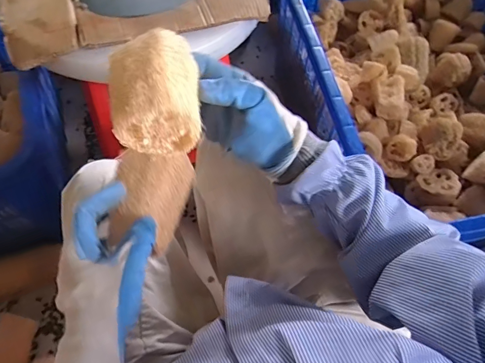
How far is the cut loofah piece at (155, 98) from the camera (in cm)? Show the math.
Endpoints: (155, 28), (154, 154)
True size: about 10.6 cm
Size in the image = sqrt((155 - 154)^2 + (154 - 28)^2) = 126 px
Focal length: about 380 px
Depth = focal length * true size / size in the image = 380 * 10.6 / 126 = 32.0 cm
